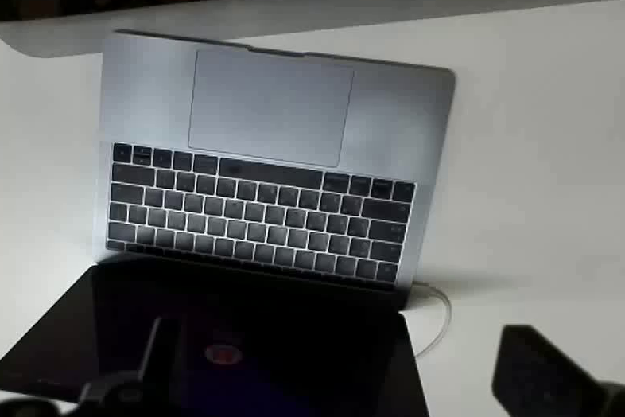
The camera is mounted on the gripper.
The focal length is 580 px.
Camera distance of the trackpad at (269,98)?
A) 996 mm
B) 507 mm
B) 507 mm

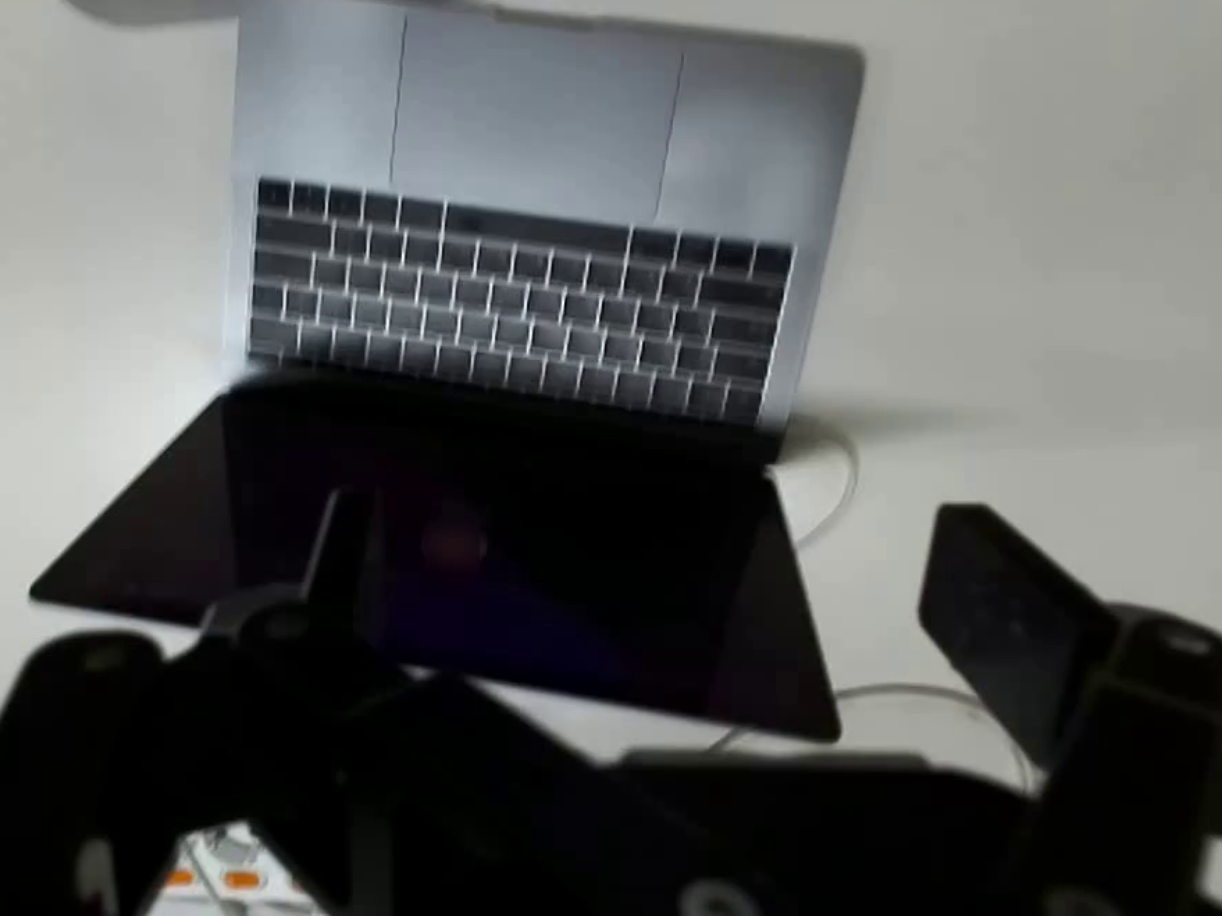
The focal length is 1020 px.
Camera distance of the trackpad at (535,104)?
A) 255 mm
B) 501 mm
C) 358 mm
B) 501 mm

